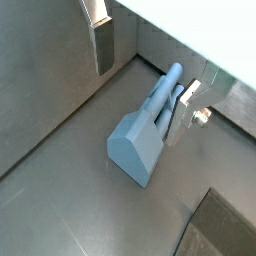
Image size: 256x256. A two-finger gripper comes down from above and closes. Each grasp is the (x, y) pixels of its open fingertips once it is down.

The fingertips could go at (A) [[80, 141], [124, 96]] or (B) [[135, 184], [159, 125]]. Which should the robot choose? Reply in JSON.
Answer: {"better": "B", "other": "misses"}

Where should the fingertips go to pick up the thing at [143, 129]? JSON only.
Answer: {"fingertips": [[120, 173], [156, 123]]}

